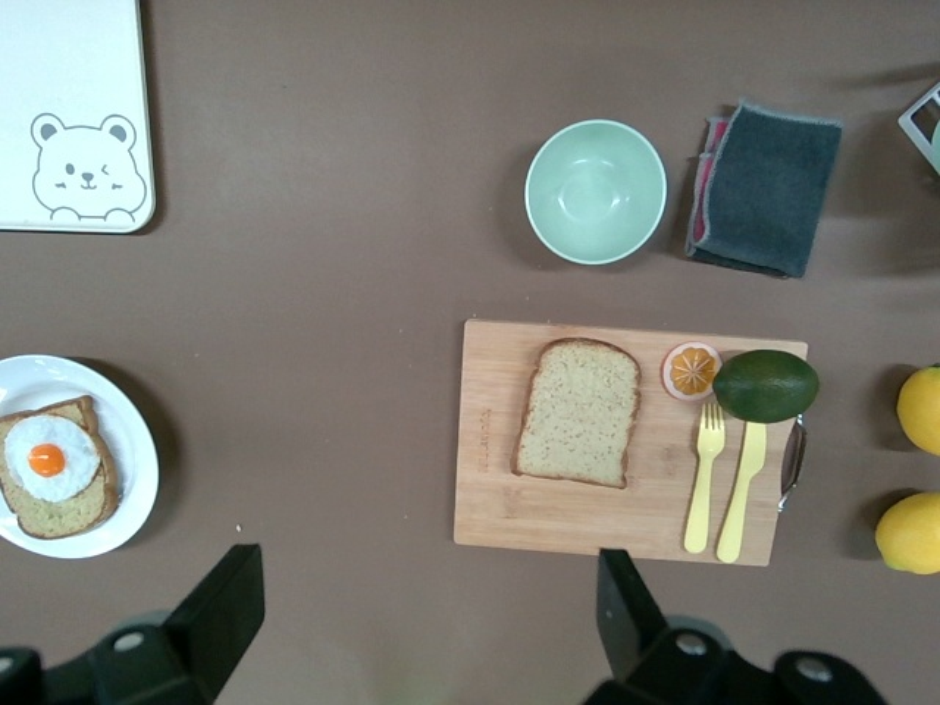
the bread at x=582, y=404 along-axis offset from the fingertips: 38 cm
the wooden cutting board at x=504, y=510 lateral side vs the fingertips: right
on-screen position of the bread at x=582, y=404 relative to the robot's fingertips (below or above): above
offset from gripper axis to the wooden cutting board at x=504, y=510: right: 5 cm, then down: 15 cm
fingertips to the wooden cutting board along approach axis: 42 cm
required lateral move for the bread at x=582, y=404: right
